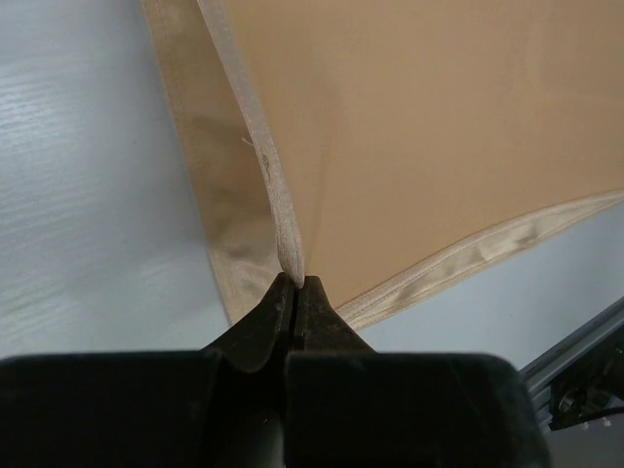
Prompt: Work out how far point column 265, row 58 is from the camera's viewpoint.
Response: 186 mm.

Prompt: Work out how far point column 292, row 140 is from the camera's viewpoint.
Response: 208 mm.

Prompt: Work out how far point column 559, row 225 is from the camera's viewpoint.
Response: 342 mm.

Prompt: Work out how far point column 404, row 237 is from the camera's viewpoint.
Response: 268 mm.

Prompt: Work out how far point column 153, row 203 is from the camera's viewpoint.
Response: 177 mm.

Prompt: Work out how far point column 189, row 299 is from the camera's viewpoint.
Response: 199 mm.

